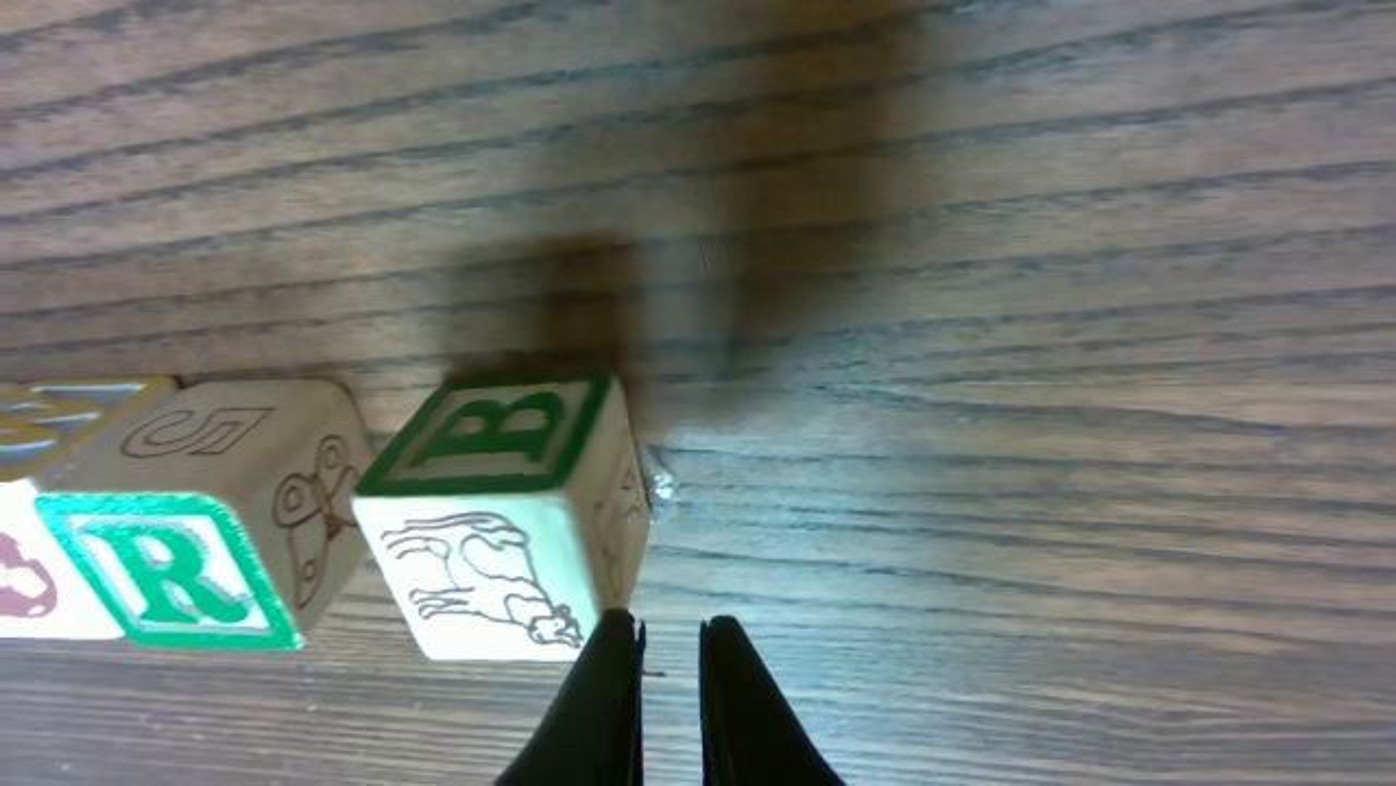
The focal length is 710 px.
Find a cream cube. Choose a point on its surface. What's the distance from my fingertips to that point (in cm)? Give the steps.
Where the fingertips would meet: at (690, 650), depth ~ 9.5 cm
Cream cube: at (502, 509), depth ~ 8.9 cm
Ahead = object depth - fingertip depth = 8.9 - 9.5 = -0.6 cm
Right of the fingertips ~ -2.4 cm
Down from the fingertips ~ -2.0 cm
Straight-line distance = sqrt(ahead**2 + right**2 + down**2) = sqrt((-0.6)**2 + (-2.4)**2 + (-2.0)**2) = 3.2 cm
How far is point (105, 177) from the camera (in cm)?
10.2
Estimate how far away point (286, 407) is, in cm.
11.0
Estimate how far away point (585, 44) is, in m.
0.09
